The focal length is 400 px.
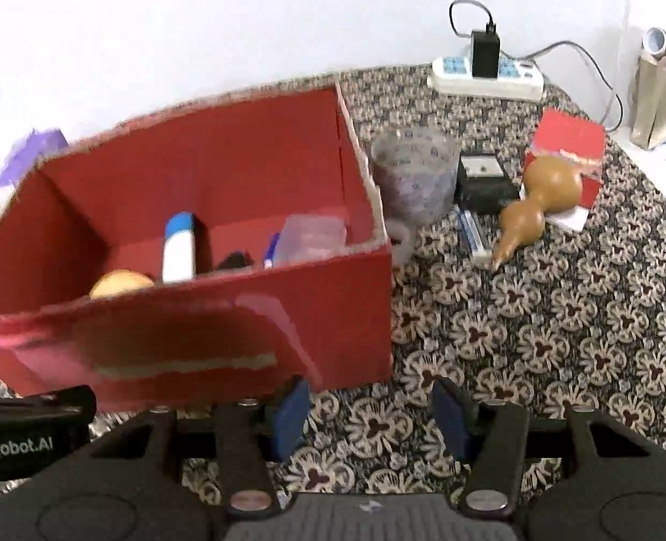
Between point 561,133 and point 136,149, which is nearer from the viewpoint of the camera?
point 136,149

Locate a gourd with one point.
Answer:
(534,203)

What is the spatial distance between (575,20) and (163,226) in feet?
2.540

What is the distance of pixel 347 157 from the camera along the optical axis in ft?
0.939

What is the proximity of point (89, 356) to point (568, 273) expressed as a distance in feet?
1.180

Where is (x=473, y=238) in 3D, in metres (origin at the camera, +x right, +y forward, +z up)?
(0.117, 0.322, 0.027)

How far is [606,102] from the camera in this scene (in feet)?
2.238

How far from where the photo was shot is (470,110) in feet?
1.618

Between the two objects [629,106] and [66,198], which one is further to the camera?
[629,106]

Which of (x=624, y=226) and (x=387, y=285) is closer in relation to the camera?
(x=387, y=285)

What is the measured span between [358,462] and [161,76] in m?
0.643

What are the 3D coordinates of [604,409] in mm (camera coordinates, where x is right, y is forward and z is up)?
(187, 221, -96)

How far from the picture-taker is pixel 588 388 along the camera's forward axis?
234 millimetres

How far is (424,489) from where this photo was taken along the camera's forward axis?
211 millimetres

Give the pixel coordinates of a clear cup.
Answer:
(413, 176)

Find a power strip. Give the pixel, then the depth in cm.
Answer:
[486, 89], 50.2 cm

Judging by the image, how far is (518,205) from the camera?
0.314m

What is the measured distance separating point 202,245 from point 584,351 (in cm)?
33.9

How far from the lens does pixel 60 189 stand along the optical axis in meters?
0.313

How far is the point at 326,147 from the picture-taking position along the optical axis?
0.330m
